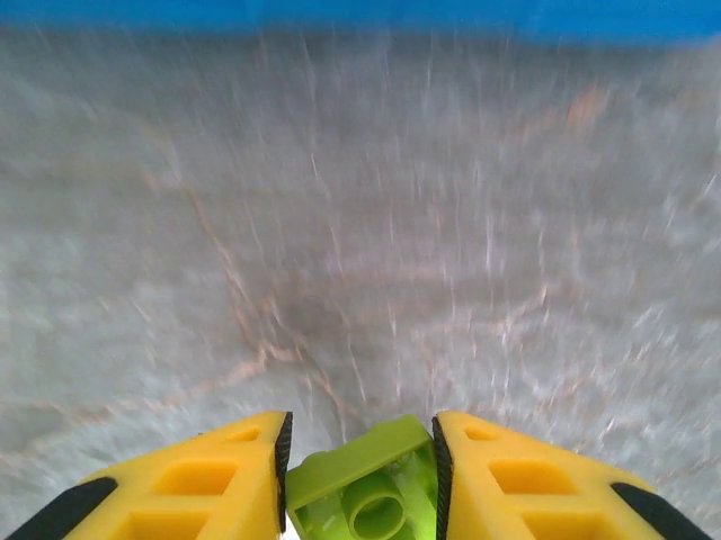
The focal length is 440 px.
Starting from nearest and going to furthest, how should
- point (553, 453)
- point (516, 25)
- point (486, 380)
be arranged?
point (553, 453)
point (516, 25)
point (486, 380)

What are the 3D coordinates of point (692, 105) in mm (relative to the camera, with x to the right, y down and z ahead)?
(137, -67, 178)

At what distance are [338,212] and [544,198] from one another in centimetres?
7.9

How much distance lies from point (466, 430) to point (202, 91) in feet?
0.445

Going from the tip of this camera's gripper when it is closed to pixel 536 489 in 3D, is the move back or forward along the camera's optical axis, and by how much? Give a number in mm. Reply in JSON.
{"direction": "back", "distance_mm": 23}

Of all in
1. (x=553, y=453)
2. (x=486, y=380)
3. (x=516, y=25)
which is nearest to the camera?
(x=553, y=453)

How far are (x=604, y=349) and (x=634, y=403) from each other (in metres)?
0.025

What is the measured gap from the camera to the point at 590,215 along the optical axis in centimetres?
17.1

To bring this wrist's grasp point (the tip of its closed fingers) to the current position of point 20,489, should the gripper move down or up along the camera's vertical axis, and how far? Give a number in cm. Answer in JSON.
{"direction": "down", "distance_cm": 3.6}

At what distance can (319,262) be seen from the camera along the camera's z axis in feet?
0.511

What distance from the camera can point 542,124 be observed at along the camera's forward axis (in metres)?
0.169

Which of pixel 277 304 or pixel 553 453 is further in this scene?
pixel 277 304

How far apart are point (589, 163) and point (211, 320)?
153 millimetres

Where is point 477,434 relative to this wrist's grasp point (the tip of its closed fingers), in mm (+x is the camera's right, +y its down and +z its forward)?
(21, -5, -13)

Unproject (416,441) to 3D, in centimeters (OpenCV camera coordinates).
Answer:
(1.3, 3.6, 9.3)

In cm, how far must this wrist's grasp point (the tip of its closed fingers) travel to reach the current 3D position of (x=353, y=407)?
6.5

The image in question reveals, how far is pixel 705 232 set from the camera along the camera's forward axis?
0.585 feet

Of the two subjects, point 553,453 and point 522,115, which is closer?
point 553,453

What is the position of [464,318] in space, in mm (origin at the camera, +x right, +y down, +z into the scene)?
(40, 18, 163)

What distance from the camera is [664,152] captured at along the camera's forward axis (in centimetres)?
17.6

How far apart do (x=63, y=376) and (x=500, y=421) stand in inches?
6.01

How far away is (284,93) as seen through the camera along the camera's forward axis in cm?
15.5

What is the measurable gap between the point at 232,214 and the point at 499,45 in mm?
118

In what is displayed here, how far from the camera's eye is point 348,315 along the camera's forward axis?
157 mm

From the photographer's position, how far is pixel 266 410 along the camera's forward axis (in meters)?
0.153

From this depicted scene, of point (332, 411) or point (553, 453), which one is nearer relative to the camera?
point (553, 453)

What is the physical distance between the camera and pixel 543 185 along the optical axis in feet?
0.552
